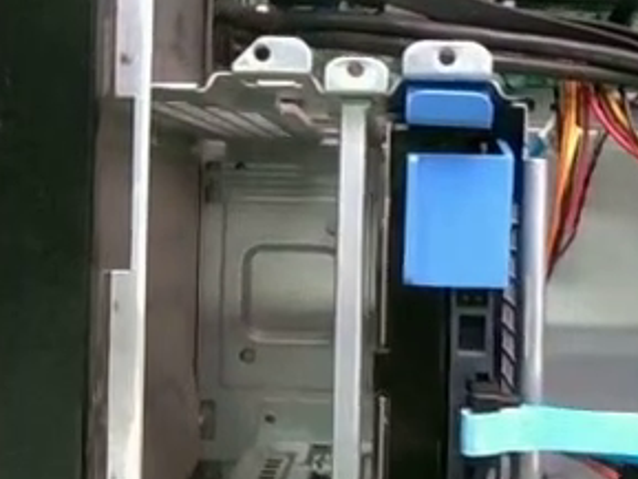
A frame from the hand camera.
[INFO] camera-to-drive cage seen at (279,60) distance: 172 mm
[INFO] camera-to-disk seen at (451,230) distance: 170 mm
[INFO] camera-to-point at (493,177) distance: 169 mm
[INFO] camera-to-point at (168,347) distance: 280 mm
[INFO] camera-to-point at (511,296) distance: 178 mm
